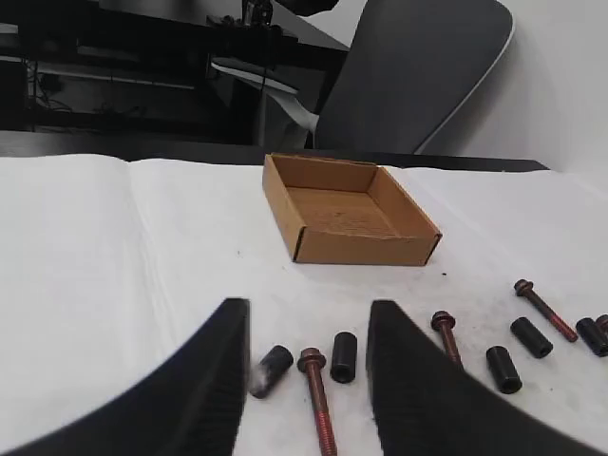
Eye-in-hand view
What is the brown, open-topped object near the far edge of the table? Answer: An open box.
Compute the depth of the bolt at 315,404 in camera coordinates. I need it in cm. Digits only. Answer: 30.0
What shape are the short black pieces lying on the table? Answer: They are short cylinders.
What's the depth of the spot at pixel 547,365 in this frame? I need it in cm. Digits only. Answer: 40.1
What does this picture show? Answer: A gripper's two dark fingers reach over a white-covered table holding an open brown box, several reddish-brown bolt-like rods and some short black cylinders.
